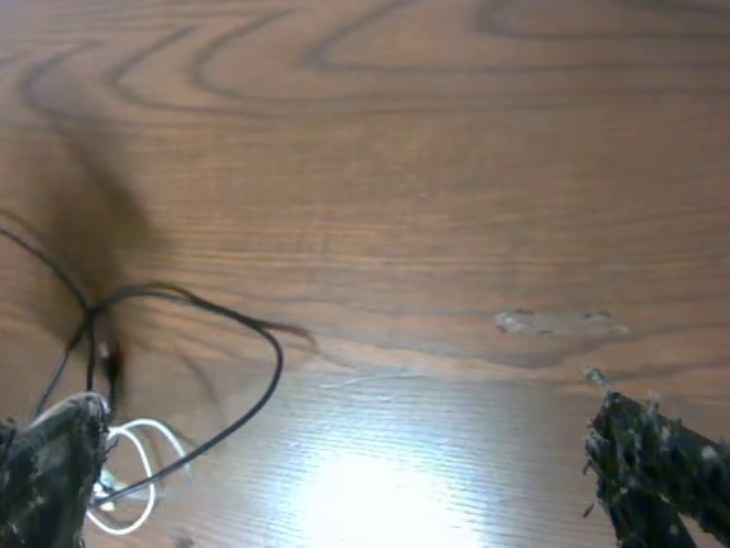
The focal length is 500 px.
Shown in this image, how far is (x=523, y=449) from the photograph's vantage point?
346 millimetres

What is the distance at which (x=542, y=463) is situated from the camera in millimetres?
343

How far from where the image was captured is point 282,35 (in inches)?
15.62

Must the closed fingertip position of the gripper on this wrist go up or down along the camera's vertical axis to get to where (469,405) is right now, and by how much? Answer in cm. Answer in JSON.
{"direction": "down", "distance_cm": 5.9}

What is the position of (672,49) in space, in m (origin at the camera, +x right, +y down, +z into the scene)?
(0.196, -0.143, 0.326)

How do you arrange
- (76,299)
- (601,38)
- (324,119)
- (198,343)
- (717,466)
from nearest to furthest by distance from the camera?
(717,466) → (601,38) → (324,119) → (198,343) → (76,299)

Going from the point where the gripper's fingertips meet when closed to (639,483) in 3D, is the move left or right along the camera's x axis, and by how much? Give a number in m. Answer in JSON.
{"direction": "right", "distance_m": 0.050}

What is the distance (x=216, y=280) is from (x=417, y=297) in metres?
0.169

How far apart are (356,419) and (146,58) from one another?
36.5 centimetres

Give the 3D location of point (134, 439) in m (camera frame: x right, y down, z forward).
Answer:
(-0.207, 0.148, 0.429)

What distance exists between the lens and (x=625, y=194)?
1.089 ft

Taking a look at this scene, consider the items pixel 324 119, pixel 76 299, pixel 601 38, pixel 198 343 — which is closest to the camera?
pixel 601 38

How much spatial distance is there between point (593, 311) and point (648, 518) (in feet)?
0.892

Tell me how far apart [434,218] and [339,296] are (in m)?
0.092

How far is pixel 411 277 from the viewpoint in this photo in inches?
14.46

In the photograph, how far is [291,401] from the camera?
1.282 feet

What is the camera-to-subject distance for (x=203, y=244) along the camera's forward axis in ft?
1.357

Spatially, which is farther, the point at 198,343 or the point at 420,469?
the point at 198,343

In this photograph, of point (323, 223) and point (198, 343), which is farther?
point (198, 343)

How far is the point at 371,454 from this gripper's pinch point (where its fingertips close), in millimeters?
297

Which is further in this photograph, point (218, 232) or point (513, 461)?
point (218, 232)

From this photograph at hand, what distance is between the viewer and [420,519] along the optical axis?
1.193 feet

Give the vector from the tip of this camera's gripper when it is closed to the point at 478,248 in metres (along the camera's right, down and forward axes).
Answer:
(0.086, -0.052, 0.261)

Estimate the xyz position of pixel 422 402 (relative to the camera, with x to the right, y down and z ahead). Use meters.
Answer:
(0.041, 0.094, 0.364)

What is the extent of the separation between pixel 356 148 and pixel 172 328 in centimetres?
22.0

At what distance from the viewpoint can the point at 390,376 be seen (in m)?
0.370

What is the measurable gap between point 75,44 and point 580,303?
1.638 feet
